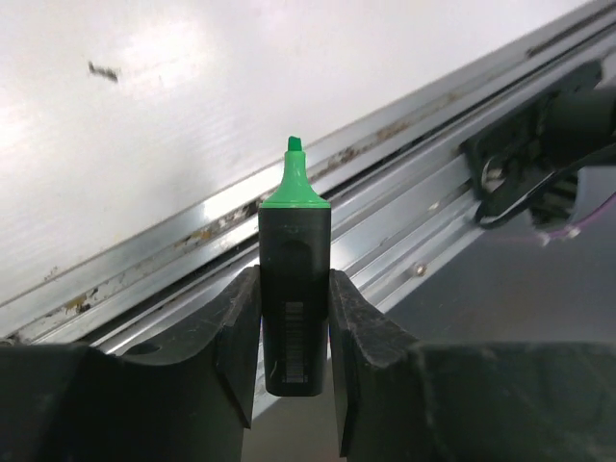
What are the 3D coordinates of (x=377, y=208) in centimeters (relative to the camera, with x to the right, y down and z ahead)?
(4.6, -1.9, 25.7)

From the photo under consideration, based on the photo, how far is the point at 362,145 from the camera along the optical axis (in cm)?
25.1

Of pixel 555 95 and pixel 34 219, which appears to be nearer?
pixel 34 219

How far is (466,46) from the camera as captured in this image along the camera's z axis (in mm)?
276

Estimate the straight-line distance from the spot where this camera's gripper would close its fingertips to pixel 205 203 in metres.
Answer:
0.077

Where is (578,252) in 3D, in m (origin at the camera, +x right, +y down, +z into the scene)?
(0.286, 0.017, 0.397)

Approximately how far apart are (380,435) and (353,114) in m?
0.212

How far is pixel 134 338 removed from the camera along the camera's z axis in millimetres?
187

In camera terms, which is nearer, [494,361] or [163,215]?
[494,361]

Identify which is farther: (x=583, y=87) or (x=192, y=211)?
(x=583, y=87)

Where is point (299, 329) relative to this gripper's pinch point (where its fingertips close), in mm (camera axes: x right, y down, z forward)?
(2, 18, -11)

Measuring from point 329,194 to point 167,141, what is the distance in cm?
10.7

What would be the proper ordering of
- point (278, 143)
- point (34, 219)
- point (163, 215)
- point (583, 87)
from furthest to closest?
point (583, 87) > point (278, 143) > point (163, 215) > point (34, 219)

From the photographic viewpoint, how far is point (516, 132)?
30.8 centimetres

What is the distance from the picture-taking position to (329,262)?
0.458 ft

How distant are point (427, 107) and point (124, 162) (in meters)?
0.209

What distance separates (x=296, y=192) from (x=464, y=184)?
21.0 cm

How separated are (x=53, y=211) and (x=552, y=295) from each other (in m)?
0.429

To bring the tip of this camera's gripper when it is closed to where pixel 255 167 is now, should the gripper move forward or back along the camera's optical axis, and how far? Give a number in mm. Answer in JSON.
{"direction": "forward", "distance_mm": 58}

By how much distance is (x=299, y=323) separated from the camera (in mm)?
138

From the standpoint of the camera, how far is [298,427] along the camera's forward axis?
0.247m

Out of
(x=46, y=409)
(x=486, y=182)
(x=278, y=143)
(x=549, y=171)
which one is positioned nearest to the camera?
(x=46, y=409)

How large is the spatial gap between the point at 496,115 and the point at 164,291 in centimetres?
28.3

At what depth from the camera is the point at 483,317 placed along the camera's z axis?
1.076 feet

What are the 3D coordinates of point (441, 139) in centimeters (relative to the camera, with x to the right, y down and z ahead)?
(9.9, -7.4, 28.4)

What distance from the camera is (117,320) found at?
7.30 inches

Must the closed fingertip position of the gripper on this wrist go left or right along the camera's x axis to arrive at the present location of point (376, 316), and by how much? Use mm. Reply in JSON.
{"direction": "right", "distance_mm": 23}
